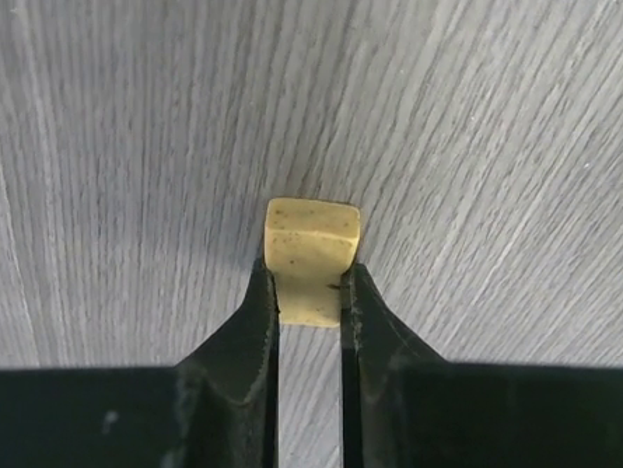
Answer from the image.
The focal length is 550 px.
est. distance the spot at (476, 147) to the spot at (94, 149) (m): 0.087
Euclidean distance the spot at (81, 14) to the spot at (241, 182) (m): 0.049
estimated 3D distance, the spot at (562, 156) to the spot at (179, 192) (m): 0.091
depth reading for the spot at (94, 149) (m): 0.126
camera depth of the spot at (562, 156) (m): 0.126
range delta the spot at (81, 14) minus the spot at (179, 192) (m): -0.031
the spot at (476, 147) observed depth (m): 0.124
